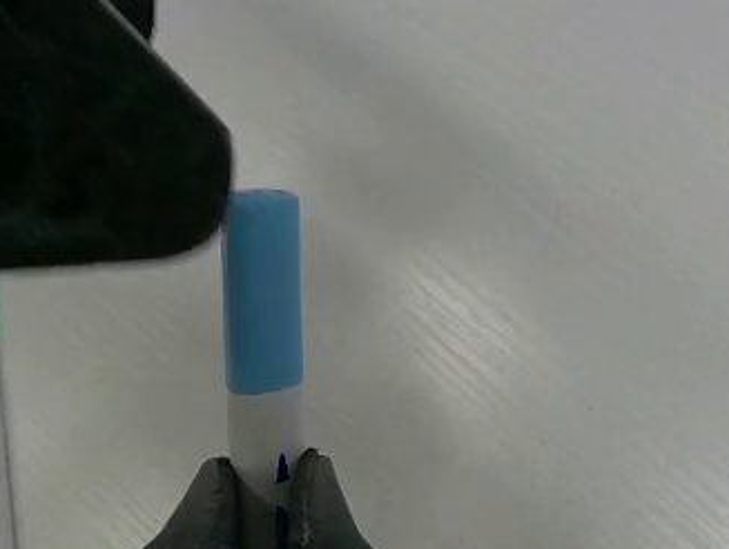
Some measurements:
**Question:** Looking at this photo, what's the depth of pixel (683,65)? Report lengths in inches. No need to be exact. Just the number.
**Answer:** 11

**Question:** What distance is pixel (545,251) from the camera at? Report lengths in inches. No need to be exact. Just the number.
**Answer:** 10

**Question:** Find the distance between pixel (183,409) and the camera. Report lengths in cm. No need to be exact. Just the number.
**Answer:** 27

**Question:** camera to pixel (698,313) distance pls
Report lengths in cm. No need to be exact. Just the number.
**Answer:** 25

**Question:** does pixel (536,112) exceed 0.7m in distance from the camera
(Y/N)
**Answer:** N

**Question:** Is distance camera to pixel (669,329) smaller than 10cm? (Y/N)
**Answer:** N

